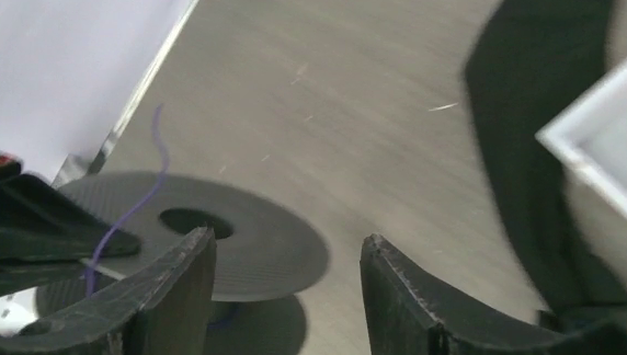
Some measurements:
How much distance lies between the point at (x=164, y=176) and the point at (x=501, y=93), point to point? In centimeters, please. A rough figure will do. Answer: 31
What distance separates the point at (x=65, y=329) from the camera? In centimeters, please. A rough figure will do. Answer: 7
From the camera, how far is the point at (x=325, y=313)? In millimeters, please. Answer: 511
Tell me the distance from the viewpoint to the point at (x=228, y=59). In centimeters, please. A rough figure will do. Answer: 66
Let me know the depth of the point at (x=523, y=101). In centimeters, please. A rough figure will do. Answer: 43
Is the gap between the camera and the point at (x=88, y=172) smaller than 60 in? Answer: Yes.
